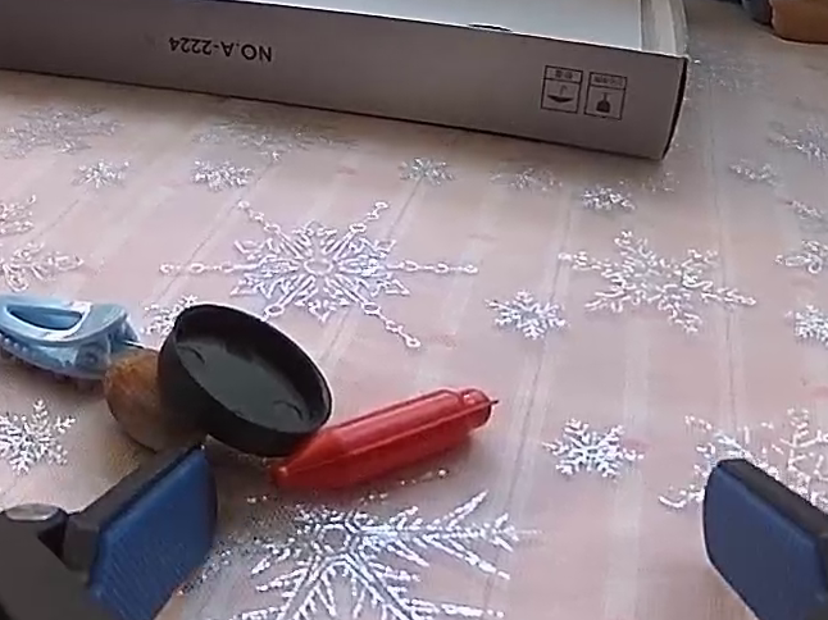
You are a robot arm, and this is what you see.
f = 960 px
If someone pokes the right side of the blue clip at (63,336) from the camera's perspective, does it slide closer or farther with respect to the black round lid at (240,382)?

Farther

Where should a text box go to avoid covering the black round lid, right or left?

Right

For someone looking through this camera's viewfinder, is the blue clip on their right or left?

Left

